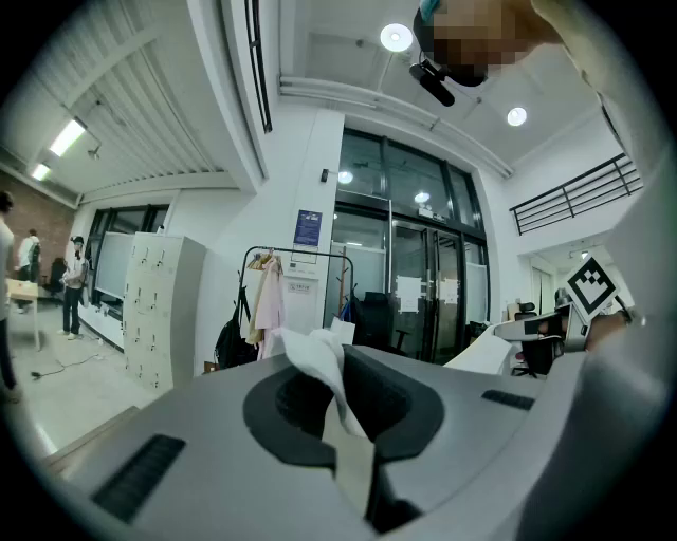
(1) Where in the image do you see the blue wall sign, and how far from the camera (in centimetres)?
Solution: column 307, row 228, 192 centimeters
